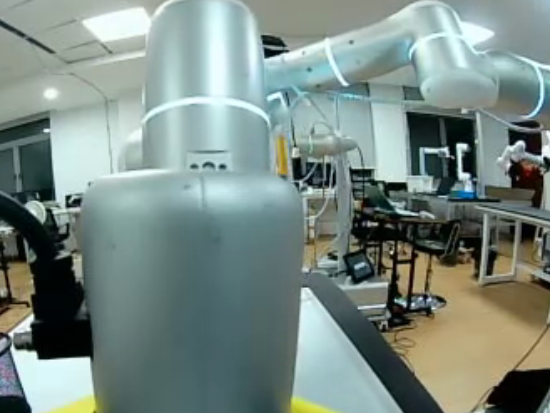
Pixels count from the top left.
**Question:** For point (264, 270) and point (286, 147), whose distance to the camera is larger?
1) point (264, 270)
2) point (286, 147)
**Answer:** 2)

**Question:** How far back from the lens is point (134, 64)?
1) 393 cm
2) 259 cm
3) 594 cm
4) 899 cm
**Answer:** 1)

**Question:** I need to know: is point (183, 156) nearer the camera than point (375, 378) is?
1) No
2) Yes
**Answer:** 2)

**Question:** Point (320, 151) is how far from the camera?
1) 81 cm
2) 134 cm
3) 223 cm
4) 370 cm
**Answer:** 3)

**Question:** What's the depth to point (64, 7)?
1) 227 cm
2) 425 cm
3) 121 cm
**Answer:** 1)

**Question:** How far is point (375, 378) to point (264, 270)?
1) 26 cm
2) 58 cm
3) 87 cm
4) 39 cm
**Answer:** 4)

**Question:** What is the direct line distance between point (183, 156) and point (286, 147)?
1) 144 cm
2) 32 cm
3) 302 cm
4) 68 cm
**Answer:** 1)

